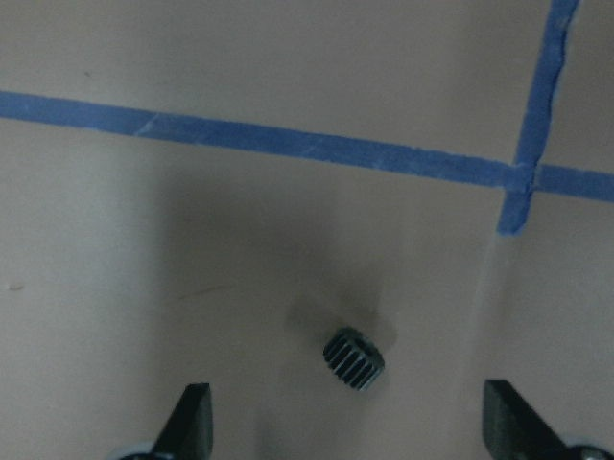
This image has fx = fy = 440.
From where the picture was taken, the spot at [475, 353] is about 17.7 cm away.
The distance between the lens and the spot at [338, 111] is 16.1 cm.
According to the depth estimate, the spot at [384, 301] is 17.5 cm from the camera.
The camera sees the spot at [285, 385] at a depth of 18.6 cm.
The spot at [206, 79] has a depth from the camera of 16.2 cm.
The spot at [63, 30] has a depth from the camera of 16.2 cm.
